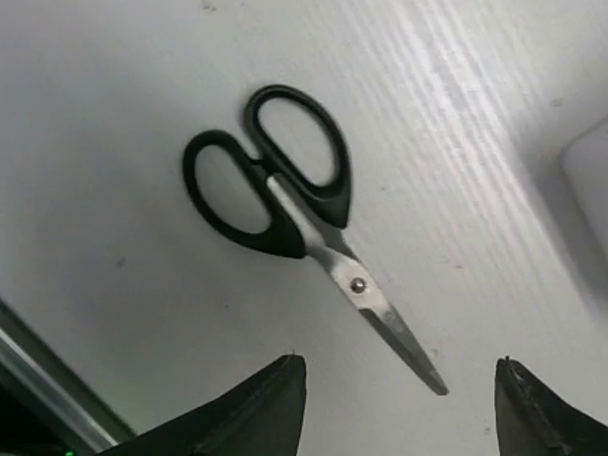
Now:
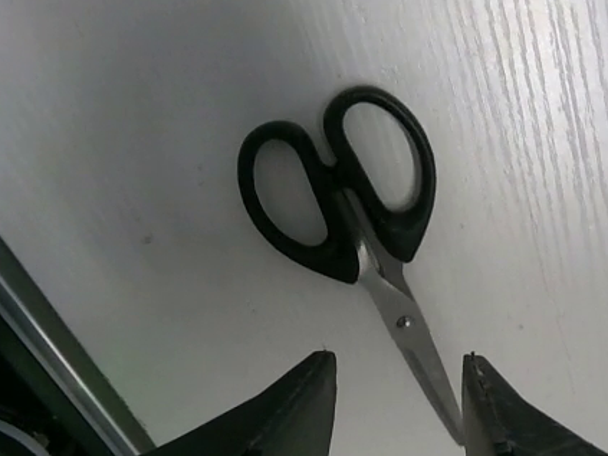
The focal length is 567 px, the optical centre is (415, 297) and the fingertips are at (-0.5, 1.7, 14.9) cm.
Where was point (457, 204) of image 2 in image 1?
[373, 169]
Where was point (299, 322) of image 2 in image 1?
[266, 307]
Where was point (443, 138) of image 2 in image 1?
[346, 115]
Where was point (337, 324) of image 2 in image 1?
[299, 300]
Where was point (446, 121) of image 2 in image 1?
[344, 101]
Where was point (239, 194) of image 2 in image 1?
[189, 202]
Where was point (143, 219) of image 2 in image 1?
[112, 246]
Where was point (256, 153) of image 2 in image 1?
[194, 162]
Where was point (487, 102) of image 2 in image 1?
[374, 79]
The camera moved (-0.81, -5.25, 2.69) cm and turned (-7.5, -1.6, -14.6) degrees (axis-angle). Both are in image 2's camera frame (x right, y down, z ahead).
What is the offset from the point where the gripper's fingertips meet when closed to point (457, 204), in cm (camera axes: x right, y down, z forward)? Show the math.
In image 1: (373, 169)
Lens distortion: small
Corrected for the turn = (373, 169) rotated by (7.5, 1.6, 14.6) degrees = (432, 84)
Disparity in y = 84 − 204 = -120 px
Pixels from centre = 84 − 297 = -213 px
Depth = (focal length × move down − pixels from centre × move ahead) / disparity = (567 × (-5.25) − (-213) × 2.69) / (-120) = (-2976.75 − (-572.97)) / (-120) = -2403.78 / (-120) = 20.0 cm
Right of the camera = (x − centre x) × depth / focal length = (457 − 415) × 20.0 / 567 = 1.5 cm
Down from the camera = (y − centre y) × depth / focal length = (204 − 297) × 20.0 / 567 = -3.3 cm
From the fingertips = (right, down, depth) − fingertips = (1.5, -3.3, 20.0) − (-0.5, 1.7, 14.9) = (2.0, -5.0, 5.1) cm
Between the fingers? no
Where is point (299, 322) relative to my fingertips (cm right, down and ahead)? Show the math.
In image 1: (266, 307)
Lens distortion: small
Corrected for the turn = (266, 307) rotated by (7.5, 1.6, 14.6) degrees = (293, 197)
Disparity in y = 197 − 322 = -125 px
Pixels from centre = 197 − 297 = -100 px
Depth = (focal length × move down − pixels from centre × move ahead) / disparity = (567 × (-5.25) − (-100) × 2.69) / (-125) = (-2976.75 − (-269)) / (-125) = -2707.75 / (-125) = 21.7 cm
Right of the camera = (x − centre x) × depth / focal length = (299 − 415) × 21.7 / 567 = -4.4 cm
Down from the camera = (y − centre y) × depth / focal length = (322 − 297) × 21.7 / 567 = 1.0 cm
From the fingertips = (right, down, depth) − fingertips = (-4.4, 1.0, 21.7) − (-0.5, 1.7, 14.9) = (-3.9, -0.7, 6.8) cm
Between the fingers? no
